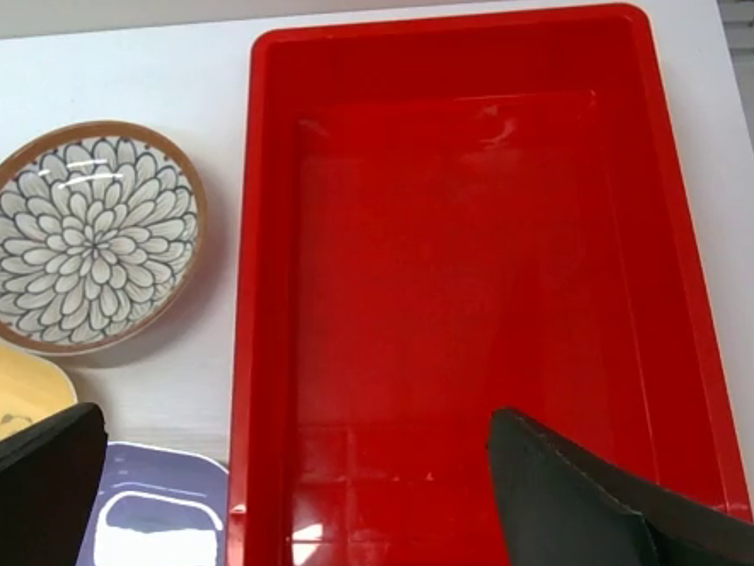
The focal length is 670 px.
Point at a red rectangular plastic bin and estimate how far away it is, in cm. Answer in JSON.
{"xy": [475, 273], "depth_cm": 50.3}
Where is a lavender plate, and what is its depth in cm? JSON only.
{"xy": [154, 549], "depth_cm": 46.3}
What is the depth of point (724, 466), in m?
0.366
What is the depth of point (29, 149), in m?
0.553
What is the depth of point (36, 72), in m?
0.625
